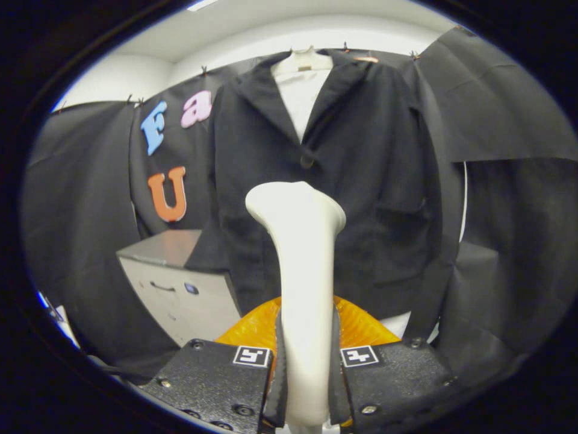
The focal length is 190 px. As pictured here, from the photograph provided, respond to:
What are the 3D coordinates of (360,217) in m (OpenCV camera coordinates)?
(0.111, 0.001, 0.286)

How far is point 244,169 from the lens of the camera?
320 millimetres

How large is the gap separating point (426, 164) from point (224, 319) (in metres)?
0.592

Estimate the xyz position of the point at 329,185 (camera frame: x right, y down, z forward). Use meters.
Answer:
(0.063, -0.058, 0.300)

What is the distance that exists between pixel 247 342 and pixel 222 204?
11.56 inches

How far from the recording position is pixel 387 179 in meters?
0.278

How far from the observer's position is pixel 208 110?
2.493ft

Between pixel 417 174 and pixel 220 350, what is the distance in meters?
0.356

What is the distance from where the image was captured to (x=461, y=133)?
0.432 metres

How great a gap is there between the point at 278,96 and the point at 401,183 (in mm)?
287

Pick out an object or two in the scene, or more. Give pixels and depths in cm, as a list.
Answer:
- steamer (305,289): 10.6 cm
- jacket (365,181): 28.5 cm
- cabinet (185,289): 40.6 cm

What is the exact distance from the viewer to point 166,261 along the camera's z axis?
406 millimetres

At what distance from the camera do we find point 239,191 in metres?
0.325

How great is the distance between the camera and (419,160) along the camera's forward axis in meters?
0.267

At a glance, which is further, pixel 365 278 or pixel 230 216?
pixel 230 216

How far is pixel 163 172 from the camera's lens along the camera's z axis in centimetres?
87.4

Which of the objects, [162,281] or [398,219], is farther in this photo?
[162,281]

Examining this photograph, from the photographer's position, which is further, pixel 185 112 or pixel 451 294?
pixel 185 112
